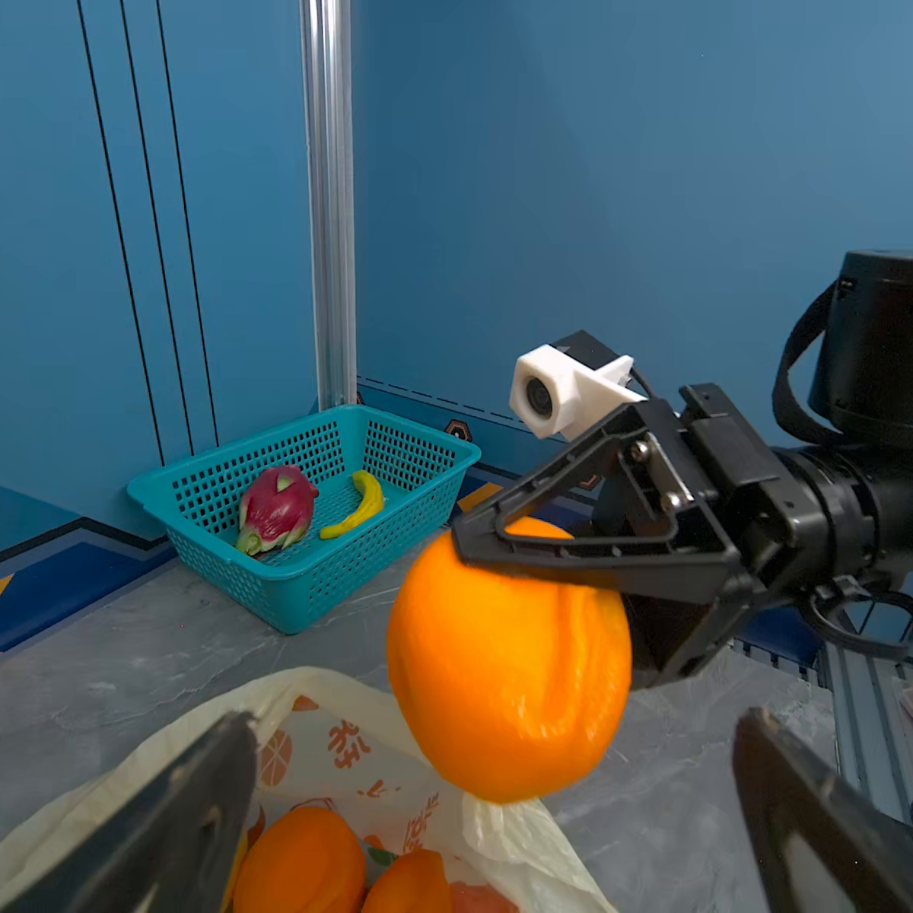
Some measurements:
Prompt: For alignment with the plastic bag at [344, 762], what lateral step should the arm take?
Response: 8.5 centimeters to the left

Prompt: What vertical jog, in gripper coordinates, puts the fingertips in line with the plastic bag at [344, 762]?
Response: 19.6 centimeters down

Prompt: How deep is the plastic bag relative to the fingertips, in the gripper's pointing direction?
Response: 12.7 centimeters

